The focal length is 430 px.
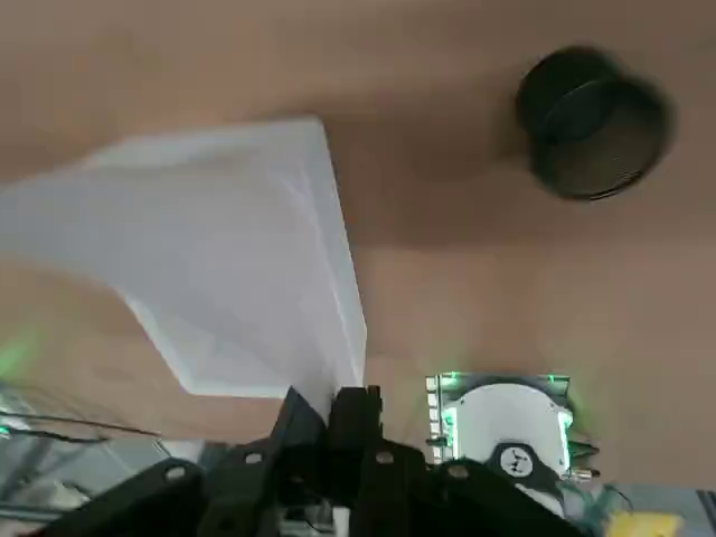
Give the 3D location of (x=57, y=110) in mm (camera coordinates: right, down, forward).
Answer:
(-318, -171, 449)

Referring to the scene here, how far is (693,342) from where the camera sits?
0.521 m

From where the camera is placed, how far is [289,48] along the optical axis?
0.378 m

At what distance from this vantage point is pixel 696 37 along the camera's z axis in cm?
32.8

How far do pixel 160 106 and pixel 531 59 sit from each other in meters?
0.350

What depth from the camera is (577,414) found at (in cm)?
63.9

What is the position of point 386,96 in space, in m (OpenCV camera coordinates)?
(0.023, -0.160, 0.391)

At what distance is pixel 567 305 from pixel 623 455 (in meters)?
0.356

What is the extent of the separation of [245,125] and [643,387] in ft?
1.977

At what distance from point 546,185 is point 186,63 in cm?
33.6

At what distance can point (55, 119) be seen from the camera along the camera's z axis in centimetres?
45.7

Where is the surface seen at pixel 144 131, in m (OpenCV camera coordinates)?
(-0.227, -0.149, 0.450)

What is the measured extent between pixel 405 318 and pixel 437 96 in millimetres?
283

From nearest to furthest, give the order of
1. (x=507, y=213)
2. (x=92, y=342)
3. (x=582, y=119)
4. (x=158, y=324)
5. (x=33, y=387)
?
(x=582, y=119) → (x=507, y=213) → (x=158, y=324) → (x=92, y=342) → (x=33, y=387)

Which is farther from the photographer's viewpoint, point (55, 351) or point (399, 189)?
point (55, 351)

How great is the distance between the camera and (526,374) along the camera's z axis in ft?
1.974

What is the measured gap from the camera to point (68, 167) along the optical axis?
493mm

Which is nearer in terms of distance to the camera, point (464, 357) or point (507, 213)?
point (507, 213)

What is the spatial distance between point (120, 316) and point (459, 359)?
1.675ft

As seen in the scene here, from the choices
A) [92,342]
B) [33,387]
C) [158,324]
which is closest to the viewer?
[158,324]

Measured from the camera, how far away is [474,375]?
2.028 feet

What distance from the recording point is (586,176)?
334mm

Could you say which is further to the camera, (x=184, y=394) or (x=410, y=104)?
(x=184, y=394)
